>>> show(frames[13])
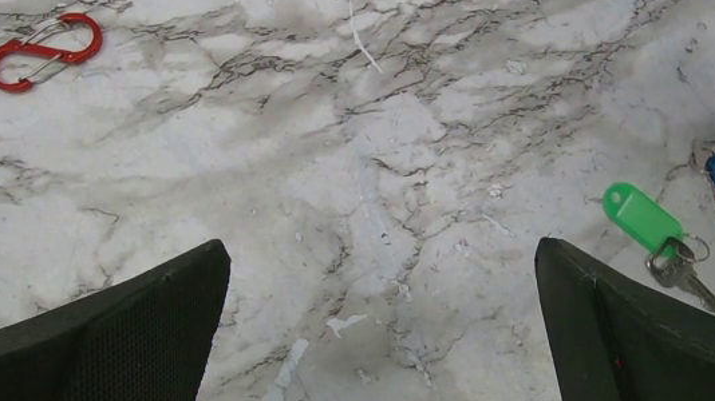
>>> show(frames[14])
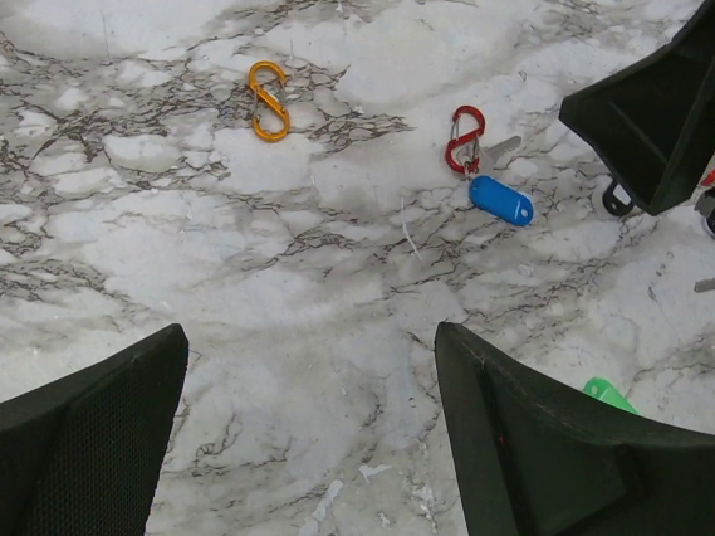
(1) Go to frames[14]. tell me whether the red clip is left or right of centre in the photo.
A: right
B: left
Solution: A
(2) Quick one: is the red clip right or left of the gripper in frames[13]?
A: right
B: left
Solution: B
